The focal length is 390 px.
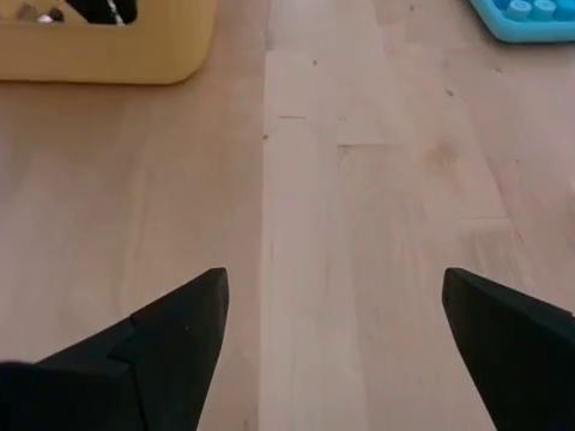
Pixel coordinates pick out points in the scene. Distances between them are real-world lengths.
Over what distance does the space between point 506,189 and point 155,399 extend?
8.83 inches

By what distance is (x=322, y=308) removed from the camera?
18.6 cm

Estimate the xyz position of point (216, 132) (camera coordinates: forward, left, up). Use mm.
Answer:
(250, 45, 53)

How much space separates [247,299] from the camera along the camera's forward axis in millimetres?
188

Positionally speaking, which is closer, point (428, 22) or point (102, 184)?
point (102, 184)

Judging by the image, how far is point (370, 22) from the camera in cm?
32.0

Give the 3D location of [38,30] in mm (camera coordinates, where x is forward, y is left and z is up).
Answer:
(236, 149, 111)

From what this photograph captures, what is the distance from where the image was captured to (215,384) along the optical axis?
0.167 m

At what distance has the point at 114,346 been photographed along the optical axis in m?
0.064

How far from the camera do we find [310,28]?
316mm

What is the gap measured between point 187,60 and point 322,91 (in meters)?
0.093

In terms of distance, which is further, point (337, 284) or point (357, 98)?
point (357, 98)

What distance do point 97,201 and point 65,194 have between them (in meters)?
0.020

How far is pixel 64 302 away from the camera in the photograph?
188mm

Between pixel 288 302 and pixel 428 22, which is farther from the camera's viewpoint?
pixel 428 22

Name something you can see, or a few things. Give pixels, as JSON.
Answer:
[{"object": "blue calculator", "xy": [549, 18]}]

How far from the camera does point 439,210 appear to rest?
0.712ft

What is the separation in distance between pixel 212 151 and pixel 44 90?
134 mm
